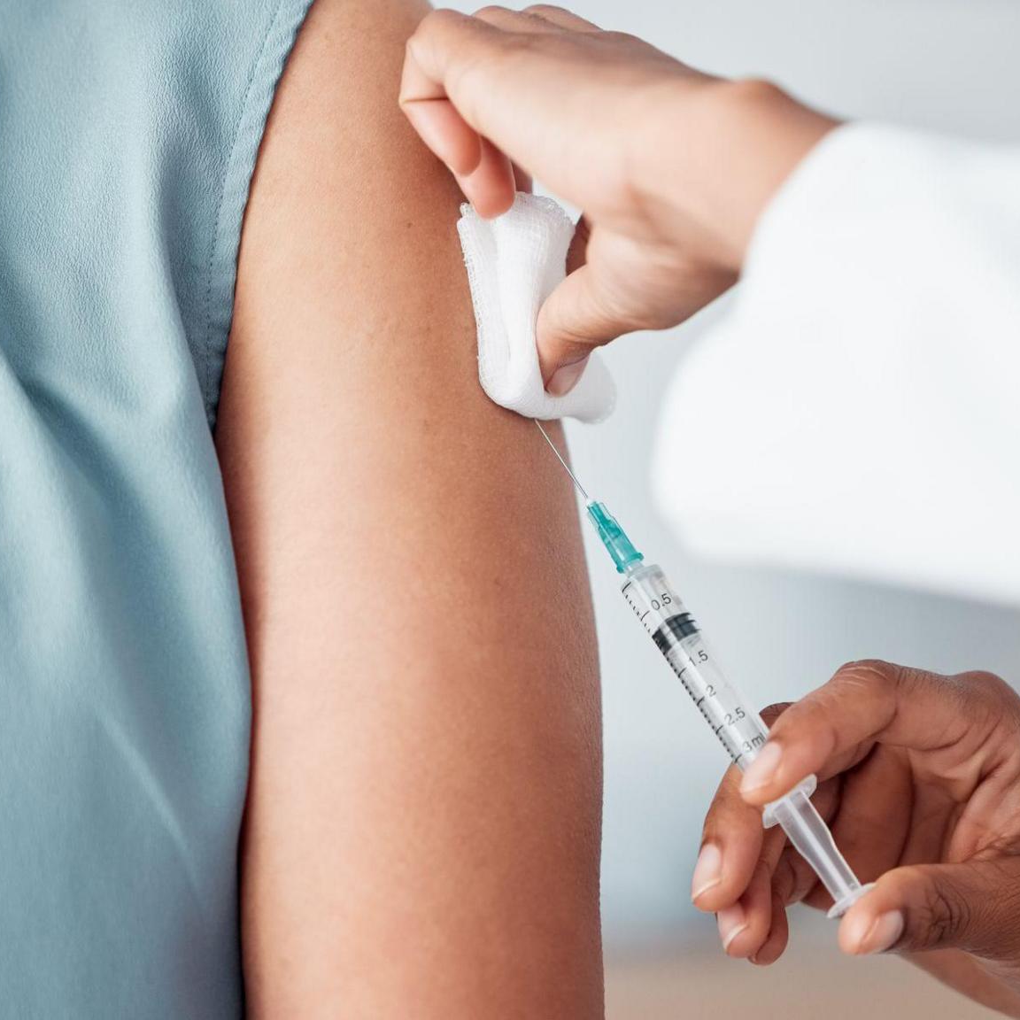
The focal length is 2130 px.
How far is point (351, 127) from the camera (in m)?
0.51
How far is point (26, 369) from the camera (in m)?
0.49
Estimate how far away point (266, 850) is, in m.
0.47
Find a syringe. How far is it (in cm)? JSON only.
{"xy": [715, 694], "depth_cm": 48.4}
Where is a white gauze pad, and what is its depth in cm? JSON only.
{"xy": [516, 302], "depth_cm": 49.1}
